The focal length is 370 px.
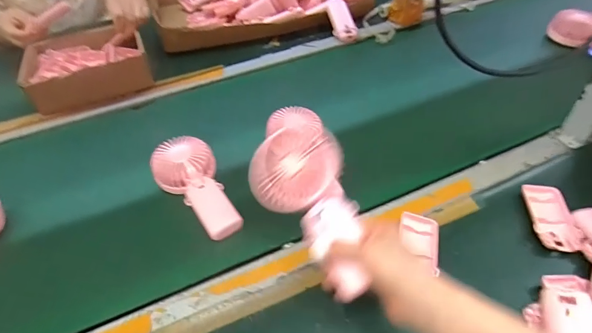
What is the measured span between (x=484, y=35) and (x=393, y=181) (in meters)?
0.46

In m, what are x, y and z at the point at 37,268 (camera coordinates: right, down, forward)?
(-0.329, 0.130, 0.469)

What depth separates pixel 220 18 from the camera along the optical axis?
892 millimetres

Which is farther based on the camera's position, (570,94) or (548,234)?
(570,94)

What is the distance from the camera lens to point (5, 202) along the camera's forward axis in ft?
2.33

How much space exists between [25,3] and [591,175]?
1281 millimetres

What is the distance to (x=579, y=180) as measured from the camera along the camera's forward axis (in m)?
0.56

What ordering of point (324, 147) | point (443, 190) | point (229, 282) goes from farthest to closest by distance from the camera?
1. point (443, 190)
2. point (229, 282)
3. point (324, 147)

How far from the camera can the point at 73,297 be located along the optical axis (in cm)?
45.8

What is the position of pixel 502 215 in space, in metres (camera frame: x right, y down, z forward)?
(0.269, 0.064, 0.480)

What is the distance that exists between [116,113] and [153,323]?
0.45 m

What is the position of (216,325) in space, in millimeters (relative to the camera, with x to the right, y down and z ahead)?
(-87, 174, 402)

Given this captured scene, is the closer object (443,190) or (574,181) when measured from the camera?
(443,190)

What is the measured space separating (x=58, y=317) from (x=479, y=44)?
925mm

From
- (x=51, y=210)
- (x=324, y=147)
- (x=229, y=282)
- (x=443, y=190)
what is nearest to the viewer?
(x=324, y=147)

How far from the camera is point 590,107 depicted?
53.5 centimetres

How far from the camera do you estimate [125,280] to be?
48.5cm

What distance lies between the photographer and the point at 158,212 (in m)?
0.53

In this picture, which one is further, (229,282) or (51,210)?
(51,210)

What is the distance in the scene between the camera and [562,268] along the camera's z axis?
17.31 inches

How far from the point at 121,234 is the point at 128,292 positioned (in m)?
0.08

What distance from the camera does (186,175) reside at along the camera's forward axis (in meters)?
0.52

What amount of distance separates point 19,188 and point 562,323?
87.8 centimetres
